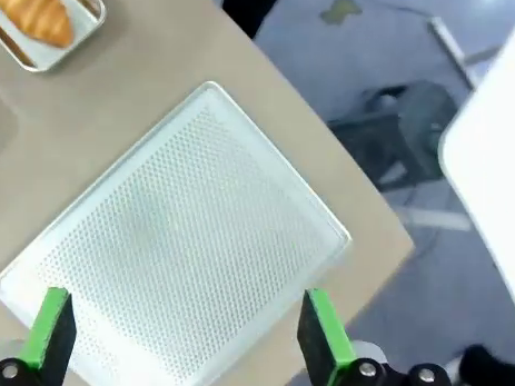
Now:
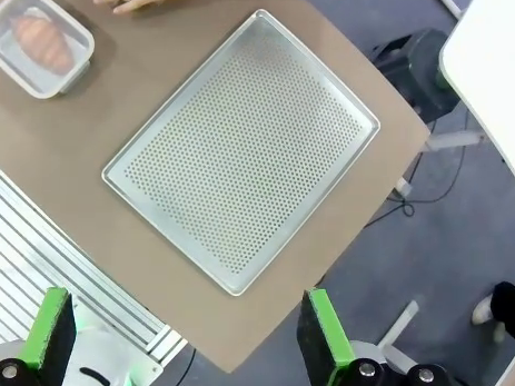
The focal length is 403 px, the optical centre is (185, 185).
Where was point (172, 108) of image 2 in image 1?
[80, 210]
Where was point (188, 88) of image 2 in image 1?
[102, 185]
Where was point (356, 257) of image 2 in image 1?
hidden
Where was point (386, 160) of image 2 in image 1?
[353, 282]
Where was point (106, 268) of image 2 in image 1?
hidden
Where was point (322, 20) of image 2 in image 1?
[292, 96]
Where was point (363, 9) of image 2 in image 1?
[355, 46]
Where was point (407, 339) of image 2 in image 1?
out of view
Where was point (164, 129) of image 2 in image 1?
[68, 237]
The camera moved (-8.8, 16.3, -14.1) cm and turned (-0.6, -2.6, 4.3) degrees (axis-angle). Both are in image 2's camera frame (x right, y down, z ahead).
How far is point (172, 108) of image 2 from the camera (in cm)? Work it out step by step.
Same point in image 1: (80, 210)
Lens distortion: small
With the camera's turn undone = (80, 210) rotated by (0.6, 2.6, -4.3) degrees = (101, 213)
Shift in y = 213 - 108 = 105 px
Pixels from centre = 213 - 185 = 28 px
Depth = (focal length * move down - pixels from centre * move ahead) / shift = (403 * 16.3 - 28 * (-14.1)) / 105 = (6568.9 - (-394.8)) / 105 = 6963.7 / 105 = 66.3 cm
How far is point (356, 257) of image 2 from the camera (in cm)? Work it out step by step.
Same point in image 1: hidden, so can't triangulate
Estimated depth ~ 157.6 cm
